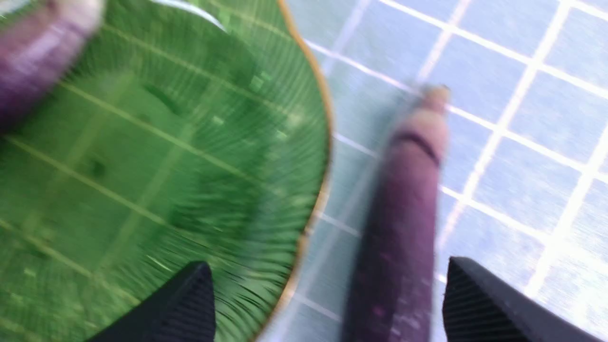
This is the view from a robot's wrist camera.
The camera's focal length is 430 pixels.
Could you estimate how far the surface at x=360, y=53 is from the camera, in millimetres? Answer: 225 millimetres
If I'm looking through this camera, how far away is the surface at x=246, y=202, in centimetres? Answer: 21.2 centimetres
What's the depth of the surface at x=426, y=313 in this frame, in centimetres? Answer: 17.8 centimetres
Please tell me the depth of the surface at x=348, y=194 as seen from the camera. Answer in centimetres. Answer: 21.1 centimetres
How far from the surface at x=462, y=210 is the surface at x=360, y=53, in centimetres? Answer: 9.5 centimetres
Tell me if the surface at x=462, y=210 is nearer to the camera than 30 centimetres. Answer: Yes
